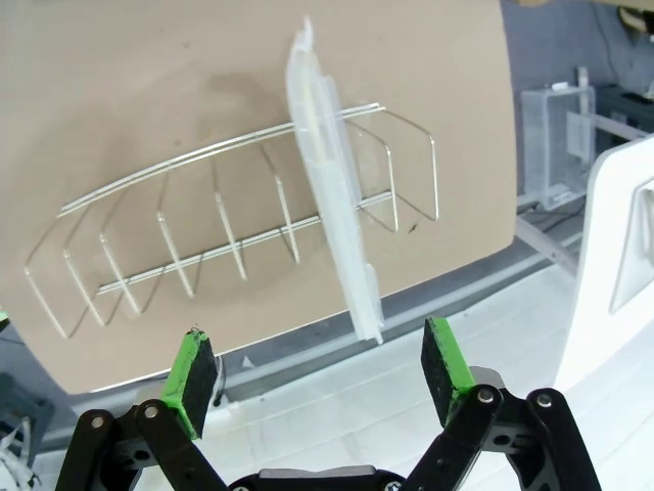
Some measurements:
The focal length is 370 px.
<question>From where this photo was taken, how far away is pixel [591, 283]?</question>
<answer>I'd say 21.7 in.</answer>
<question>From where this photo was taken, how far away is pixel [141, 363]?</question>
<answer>I'd say 14.4 in.</answer>
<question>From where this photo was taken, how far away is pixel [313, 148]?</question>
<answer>I'd say 6.0 in.</answer>
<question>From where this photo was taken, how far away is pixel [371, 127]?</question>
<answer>I'd say 12.6 in.</answer>
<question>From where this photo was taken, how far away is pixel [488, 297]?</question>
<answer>I'd say 66.9 in.</answer>
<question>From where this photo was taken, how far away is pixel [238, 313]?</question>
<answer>I'd say 14.5 in.</answer>
